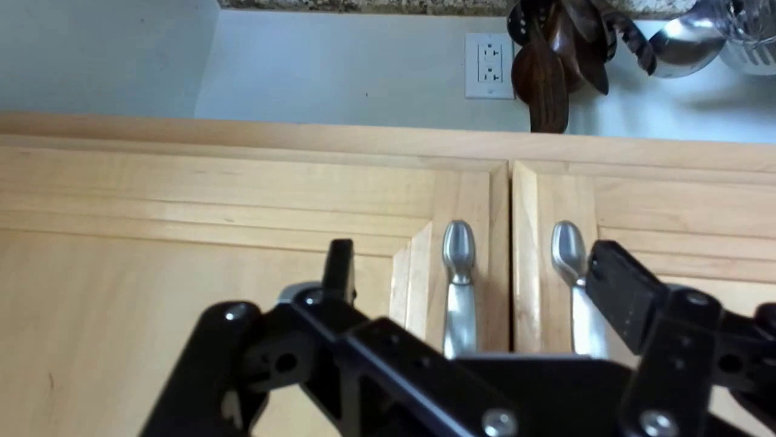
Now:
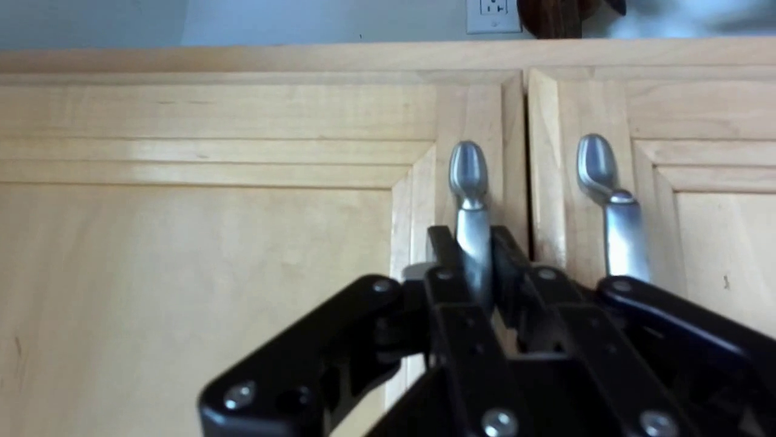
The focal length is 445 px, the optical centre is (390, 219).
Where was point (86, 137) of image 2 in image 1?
[129, 197]
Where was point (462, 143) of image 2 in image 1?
[454, 222]
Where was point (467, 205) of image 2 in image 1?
[456, 279]
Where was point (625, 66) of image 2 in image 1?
[595, 162]
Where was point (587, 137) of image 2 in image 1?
[560, 223]
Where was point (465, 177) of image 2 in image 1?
[456, 253]
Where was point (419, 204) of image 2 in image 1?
[416, 273]
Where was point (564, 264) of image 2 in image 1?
[537, 333]
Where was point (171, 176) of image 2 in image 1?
[201, 236]
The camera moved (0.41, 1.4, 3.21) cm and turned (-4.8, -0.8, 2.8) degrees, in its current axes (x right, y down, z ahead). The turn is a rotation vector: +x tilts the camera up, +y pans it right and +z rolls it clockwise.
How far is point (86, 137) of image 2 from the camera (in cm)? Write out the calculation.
Match in image 1: (129, 197)
Lens distortion: small
Without the rotation = (129, 197) rotated by (4.8, 0.8, -2.8) degrees = (134, 172)
Disparity in x = 134 - 86 = 48 px
Pixels from centre = 134 - 390 = -256 px
Depth = (focal length * move right - pixels from centre * move ahead) / disparity = (445 * 0.41 - (-256) * 3.21) / 48 = (182.45 - (-821.76)) / 48 = 1004.21 / 48 = 20.9 cm
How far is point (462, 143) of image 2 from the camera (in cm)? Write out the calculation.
Match in image 1: (454, 222)
Lens distortion: small
Without the rotation = (454, 222) rotated by (4.8, 0.8, -2.8) degrees = (460, 181)
Disparity in y = 181 - 143 = 38 px
Pixels from centre = 181 - 219 = -38 px
Depth = (focal length * move down - pixels from centre * move ahead) / disparity = (445 * 1.4 - (-38) * 3.21) / 38 = (623 - (-121.98)) / 38 = 744.98 / 38 = 19.6 cm
